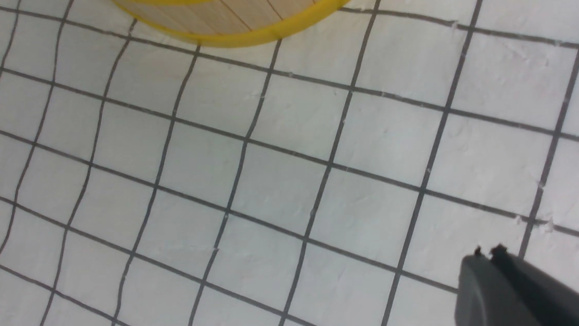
- Could you estimate how far the surface at <429, 18> is from the camera?
- 9.2 in
- distance camera the surface at <491, 152>
- 8.5 in
- how much behind the surface at <422, 71> is the surface at <14, 226>
- 3.0 in
- Does the gap between the lens and the surface at <482, 222> exceed 10 in? (Y/N)
- N
- The surface at <236, 153> — depth?
- 10.3 in
